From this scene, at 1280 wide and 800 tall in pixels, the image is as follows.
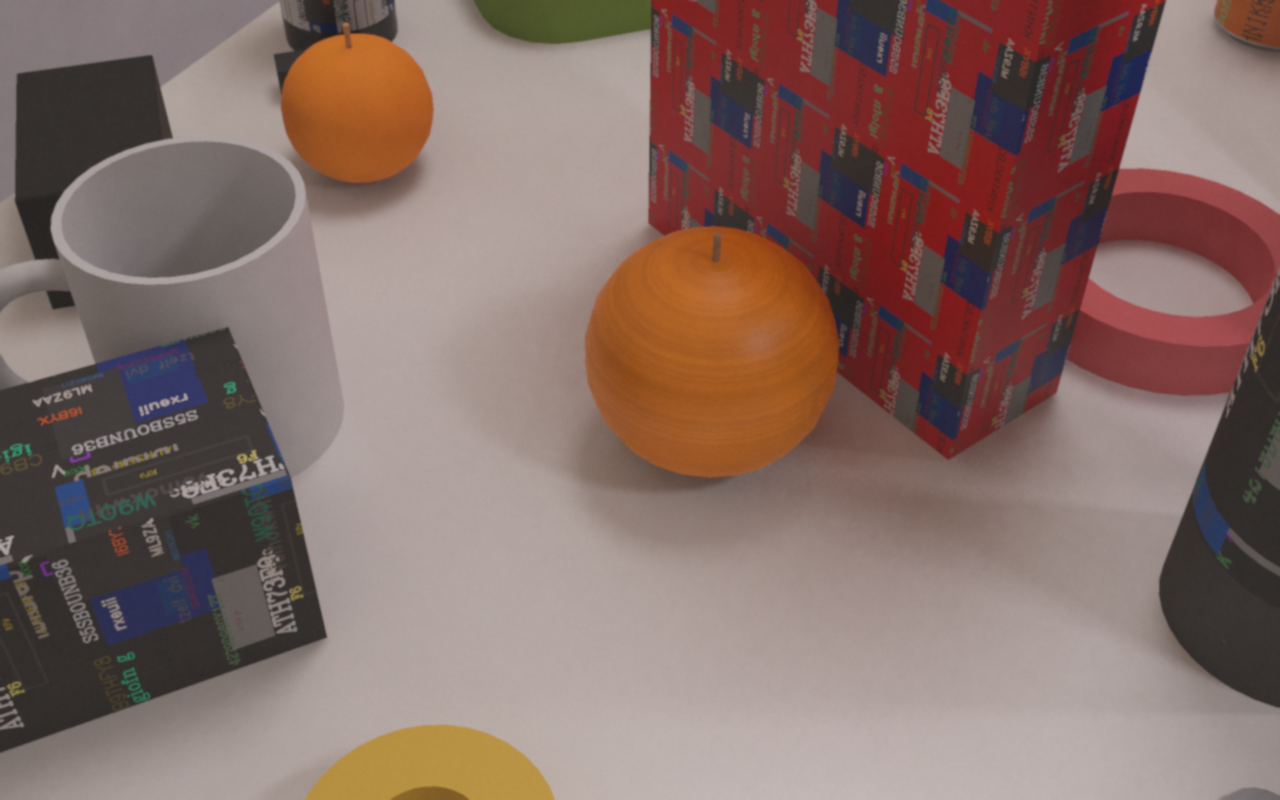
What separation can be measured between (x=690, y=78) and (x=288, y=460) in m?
0.198

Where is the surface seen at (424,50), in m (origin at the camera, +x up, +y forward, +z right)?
(0.167, 0.704, -0.103)

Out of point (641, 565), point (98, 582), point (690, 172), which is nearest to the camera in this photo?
point (98, 582)

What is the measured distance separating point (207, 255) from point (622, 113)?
222 millimetres

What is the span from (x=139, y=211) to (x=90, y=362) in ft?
0.259

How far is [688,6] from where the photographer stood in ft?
1.704

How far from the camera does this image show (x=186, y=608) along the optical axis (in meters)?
0.418

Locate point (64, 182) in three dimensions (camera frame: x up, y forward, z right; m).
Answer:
(0.079, 0.536, -0.209)

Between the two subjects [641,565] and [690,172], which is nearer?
[641,565]

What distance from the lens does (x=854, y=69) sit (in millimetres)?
463

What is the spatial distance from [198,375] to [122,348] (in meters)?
0.038

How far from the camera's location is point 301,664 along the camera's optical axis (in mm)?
447

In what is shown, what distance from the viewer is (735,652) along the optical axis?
0.451 meters

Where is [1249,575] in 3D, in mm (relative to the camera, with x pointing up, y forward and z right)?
(-49, 416, 172)

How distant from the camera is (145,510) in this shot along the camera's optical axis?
39.4 cm

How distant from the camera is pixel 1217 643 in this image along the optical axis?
43.9 centimetres

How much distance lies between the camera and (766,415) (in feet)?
1.507

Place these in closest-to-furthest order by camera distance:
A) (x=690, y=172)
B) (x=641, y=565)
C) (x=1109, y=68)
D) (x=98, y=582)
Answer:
(x=98, y=582)
(x=1109, y=68)
(x=641, y=565)
(x=690, y=172)

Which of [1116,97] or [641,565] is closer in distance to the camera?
[1116,97]

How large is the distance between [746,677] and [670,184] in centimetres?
21.6

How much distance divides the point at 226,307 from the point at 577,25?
316 millimetres

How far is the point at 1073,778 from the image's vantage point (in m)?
0.420

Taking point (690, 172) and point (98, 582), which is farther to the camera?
point (690, 172)
